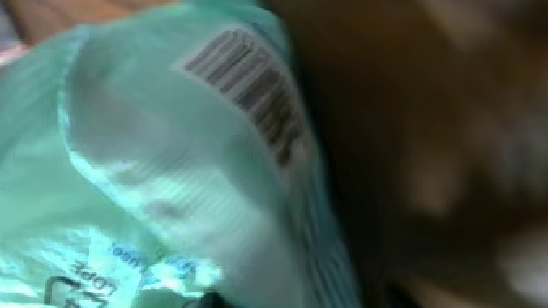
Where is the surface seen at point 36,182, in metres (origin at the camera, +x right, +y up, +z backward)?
(-0.038, -0.004, -0.085)

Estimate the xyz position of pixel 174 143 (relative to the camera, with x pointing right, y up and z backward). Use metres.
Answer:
(-0.014, 0.002, -0.077)

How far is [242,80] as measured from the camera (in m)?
0.083

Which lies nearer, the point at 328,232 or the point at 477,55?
the point at 477,55

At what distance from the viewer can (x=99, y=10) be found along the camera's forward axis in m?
0.156

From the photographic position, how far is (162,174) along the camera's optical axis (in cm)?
7.6

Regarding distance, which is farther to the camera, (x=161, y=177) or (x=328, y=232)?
(x=328, y=232)

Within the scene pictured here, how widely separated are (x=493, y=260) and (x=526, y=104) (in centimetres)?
2.8

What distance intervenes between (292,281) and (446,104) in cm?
3.6

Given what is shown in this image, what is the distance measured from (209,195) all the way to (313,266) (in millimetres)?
25

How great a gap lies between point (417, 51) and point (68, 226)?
59 mm

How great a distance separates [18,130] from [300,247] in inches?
1.97

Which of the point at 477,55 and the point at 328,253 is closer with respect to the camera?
the point at 477,55

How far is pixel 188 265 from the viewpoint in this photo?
8.3cm

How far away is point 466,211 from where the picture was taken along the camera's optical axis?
0.260 feet

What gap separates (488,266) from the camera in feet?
0.267

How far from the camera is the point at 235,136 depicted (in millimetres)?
80

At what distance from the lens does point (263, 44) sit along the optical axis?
0.289ft

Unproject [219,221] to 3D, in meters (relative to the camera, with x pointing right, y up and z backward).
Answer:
(-0.008, -0.010, -0.077)

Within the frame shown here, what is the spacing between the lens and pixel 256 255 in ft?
0.261

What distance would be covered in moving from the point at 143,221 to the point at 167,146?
0.012 m
